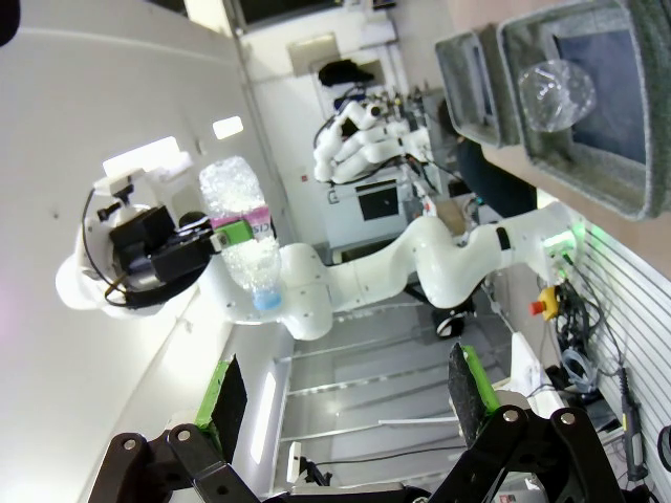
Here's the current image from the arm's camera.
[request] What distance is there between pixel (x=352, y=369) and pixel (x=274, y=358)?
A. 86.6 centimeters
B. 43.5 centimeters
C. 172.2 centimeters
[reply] A. 86.6 centimeters
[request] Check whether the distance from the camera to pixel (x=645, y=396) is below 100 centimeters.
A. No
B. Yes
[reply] B. Yes
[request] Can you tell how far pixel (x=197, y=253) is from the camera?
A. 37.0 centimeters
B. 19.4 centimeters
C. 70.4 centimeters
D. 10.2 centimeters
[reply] A. 37.0 centimeters
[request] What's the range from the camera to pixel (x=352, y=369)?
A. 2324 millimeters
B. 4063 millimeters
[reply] B. 4063 millimeters
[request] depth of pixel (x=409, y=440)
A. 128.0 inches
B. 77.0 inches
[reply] A. 128.0 inches
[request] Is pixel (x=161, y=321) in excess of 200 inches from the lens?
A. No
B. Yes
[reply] A. No
